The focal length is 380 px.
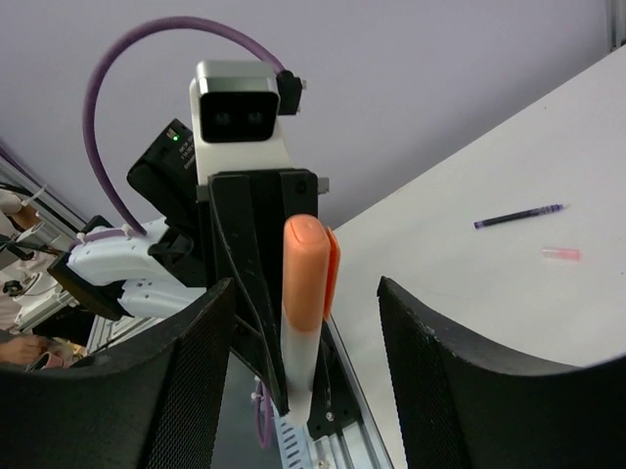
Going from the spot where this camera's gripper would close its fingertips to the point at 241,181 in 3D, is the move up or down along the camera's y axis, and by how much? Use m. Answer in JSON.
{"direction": "up", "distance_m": 0.049}

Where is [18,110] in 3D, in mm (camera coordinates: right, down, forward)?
(-430, -183, 555)

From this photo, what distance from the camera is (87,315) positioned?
3.887 ft

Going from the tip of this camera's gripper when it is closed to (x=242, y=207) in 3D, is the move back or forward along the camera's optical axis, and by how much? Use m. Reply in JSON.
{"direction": "forward", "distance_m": 0.052}

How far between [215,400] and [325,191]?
0.146 meters

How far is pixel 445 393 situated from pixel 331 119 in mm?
652

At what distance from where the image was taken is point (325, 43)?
61.2 cm

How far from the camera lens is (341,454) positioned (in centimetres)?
44.3

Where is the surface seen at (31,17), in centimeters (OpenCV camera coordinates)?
(-36.9, -28.9, 50.1)

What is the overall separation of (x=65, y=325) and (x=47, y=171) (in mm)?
797

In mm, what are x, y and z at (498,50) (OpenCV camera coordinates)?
(340, -336, 687)

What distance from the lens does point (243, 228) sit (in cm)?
19.9

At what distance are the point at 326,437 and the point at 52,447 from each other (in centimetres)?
47.3

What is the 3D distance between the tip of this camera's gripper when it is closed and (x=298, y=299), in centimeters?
1.2

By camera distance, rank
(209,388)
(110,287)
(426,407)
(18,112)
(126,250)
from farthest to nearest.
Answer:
1. (18,112)
2. (110,287)
3. (126,250)
4. (209,388)
5. (426,407)

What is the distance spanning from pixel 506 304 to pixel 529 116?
39.0cm

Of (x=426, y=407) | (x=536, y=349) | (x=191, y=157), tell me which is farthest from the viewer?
(x=536, y=349)

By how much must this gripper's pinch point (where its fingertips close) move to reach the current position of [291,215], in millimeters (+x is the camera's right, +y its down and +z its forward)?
(-9, -32, 61)

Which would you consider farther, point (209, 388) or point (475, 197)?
point (475, 197)

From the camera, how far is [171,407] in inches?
3.21

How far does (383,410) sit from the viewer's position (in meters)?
0.455

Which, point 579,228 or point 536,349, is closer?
point 536,349

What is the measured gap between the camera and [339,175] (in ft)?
2.457

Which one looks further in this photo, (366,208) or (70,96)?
(366,208)

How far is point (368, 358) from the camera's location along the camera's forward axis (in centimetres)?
51.3

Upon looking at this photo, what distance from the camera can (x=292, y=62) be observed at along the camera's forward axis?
24.24 inches

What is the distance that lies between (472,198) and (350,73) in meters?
0.292
